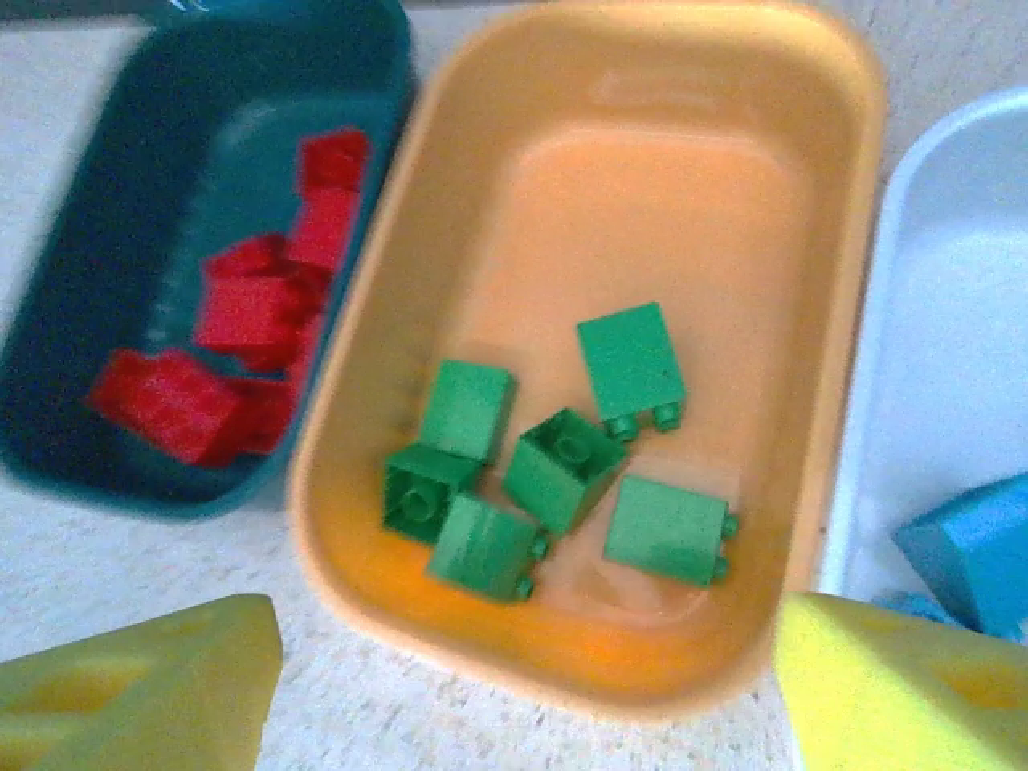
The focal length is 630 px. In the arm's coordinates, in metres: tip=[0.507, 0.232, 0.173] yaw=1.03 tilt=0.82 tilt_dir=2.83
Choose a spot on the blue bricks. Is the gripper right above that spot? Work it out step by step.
Blue bricks: pixel (980, 548)
Spot straight below the gripper: (624, 616)
Error right in the image ≈ 0.104 m
Error up in the image ≈ 0.017 m
Image right, in the arm's axes = (cos(yaw), sin(yaw)) = (cos(1.03), sin(1.03)) = (0.515, 0.857)
Image up, in the arm's axes = (-sin(yaw), cos(yaw)) = (-0.857, 0.515)
Move = error right × image right + error up × image up = 0.104 × (0.515, 0.857) + 0.017 × (-0.857, 0.515) = (0.039, 0.098) m
Target = tip + move = (0.507, 0.232) + (0.039, 0.098) = (0.546, 0.330) m
Distance to move = √(0.039² + 0.098²) = 0.105 m
Lined up (within 0.02 m)? 0.105 ≥ 0.02, so no
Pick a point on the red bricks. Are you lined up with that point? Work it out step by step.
Red bricks: pixel (243, 314)
Spot straight below the gripper: (624, 616)
Error right in the image ≈ -0.150 m
Error up in the image ≈ 0.124 m
Image right, in the arm's axes = (cos(yaw), sin(yaw)) = (cos(1.03), sin(1.03)) = (0.515, 0.857)
Image up, in the arm's axes = (-sin(yaw), cos(yaw)) = (-0.857, 0.515)
Move = error right × image right + error up × image up = -0.150 × (0.515, 0.857) + 0.124 × (-0.857, 0.515) = (-0.184, -0.065) m
Target = tip + move = (0.507, 0.232) + (-0.184, -0.065) = (0.323, 0.167) m
Distance to move = √((-0.184)² + (-0.065)²) = 0.195 m
Lined up (within 0.02 m)? 0.195 ≥ 0.02, so no
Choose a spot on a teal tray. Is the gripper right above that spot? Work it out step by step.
Teal tray: pixel (129, 179)
Spot straight below the gripper: (624, 616)
Error right in the image ≈ -0.224 m
Error up in the image ≈ 0.205 m
Image right, in the arm's axes = (cos(yaw), sin(yaw)) = (cos(1.03), sin(1.03)) = (0.515, 0.857)
Image up, in the arm's axes = (-sin(yaw), cos(yaw)) = (-0.857, 0.515)
Move = error right × image right + error up × image up = -0.224 × (0.515, 0.857) + 0.205 × (-0.857, 0.515) = (-0.291, -0.086) m
Target = tip + move = (0.507, 0.232) + (-0.291, -0.086) = (0.216, 0.146) m
Distance to move = √((-0.291)² + (-0.086)²) = 0.303 m
Lined up (within 0.02 m)? 0.303 ≥ 0.02, so no
